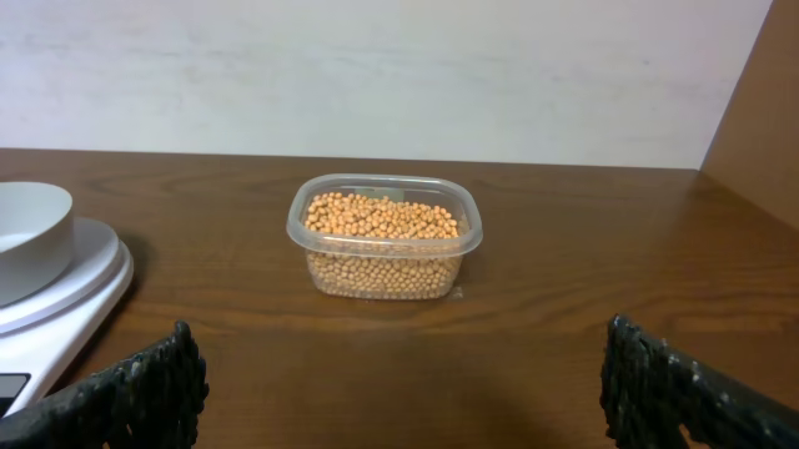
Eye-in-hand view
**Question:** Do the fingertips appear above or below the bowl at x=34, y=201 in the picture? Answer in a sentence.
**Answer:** In the picture, the fingertips are below the bowl at x=34, y=201.

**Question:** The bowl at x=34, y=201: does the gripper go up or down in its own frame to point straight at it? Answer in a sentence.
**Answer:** To aim directly at the bowl at x=34, y=201, the end effector must shift, in its own frame, down.

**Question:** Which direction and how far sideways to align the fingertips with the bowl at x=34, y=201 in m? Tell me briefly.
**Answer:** Roughly 0.290 metres left.

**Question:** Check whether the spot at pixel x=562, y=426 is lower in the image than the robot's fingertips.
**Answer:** Yes.

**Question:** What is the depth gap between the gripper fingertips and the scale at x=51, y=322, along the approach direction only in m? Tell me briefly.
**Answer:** 0.150 metres more.

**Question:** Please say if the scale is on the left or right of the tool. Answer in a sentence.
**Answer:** Pretty sure it's left.

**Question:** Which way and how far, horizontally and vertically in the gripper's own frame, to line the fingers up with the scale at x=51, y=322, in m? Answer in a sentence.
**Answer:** The gripper should go 0.239 metres left and 0.107 metres down.

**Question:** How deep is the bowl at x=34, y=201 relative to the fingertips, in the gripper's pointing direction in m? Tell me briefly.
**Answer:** Roughly 0.224 metres ahead of the tips.

